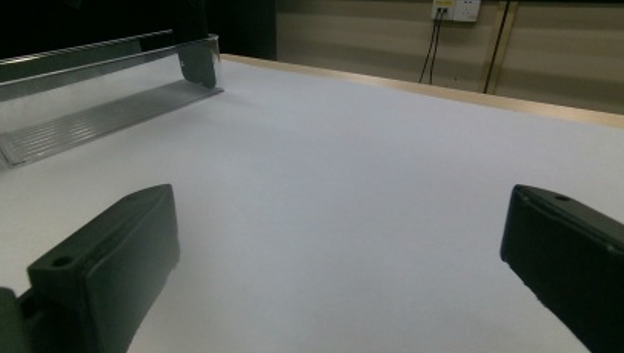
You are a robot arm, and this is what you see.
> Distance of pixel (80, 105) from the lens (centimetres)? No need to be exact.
Close to 33cm.
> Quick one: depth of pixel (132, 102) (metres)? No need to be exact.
Its depth is about 0.37m.
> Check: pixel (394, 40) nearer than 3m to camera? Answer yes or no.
yes
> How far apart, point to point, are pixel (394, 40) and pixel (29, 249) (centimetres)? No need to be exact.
Somewhere around 154cm.
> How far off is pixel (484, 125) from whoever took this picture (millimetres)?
Looks like 344mm.
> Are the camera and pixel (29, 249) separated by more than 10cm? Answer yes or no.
yes
